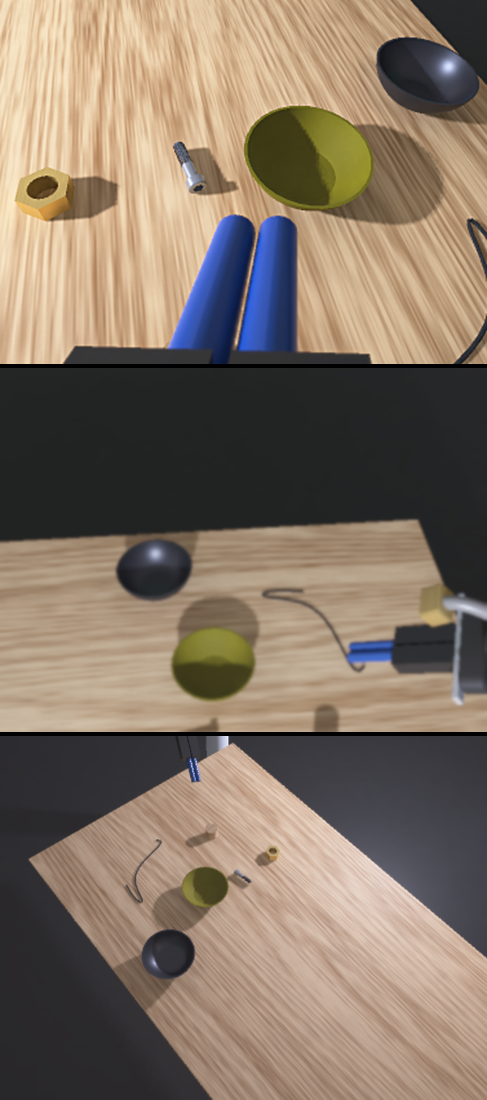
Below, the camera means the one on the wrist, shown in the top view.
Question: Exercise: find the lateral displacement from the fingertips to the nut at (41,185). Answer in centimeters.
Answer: 22cm left

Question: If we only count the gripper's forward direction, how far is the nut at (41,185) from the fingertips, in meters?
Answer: approximately 0.22m

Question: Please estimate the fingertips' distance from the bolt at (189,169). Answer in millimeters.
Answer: approximately 278mm

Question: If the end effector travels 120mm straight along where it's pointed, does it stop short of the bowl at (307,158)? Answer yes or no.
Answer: yes

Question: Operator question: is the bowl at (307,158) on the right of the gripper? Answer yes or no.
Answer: yes

